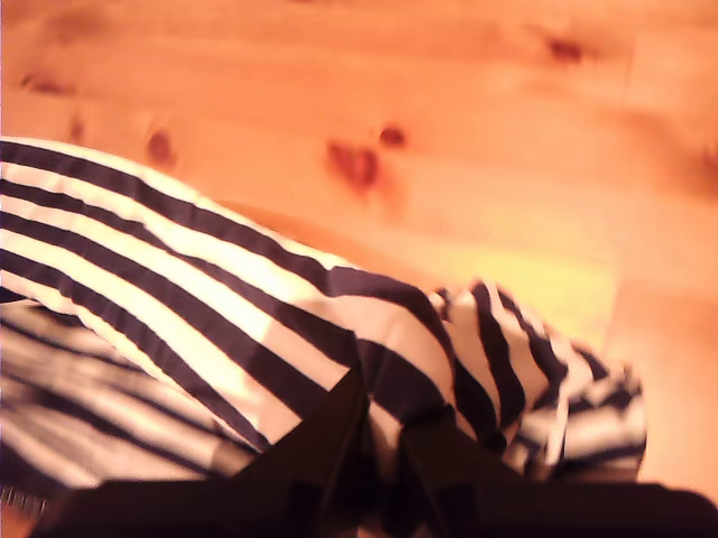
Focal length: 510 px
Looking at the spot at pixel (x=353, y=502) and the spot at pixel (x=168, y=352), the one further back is the spot at pixel (x=168, y=352).
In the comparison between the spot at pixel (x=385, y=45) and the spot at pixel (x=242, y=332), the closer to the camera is the spot at pixel (x=242, y=332).
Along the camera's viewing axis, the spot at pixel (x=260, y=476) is 3.0 inches out.
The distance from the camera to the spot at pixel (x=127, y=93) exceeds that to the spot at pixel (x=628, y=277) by 3.9 inches.
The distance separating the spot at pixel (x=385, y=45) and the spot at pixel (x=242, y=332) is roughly 7.7 inches.
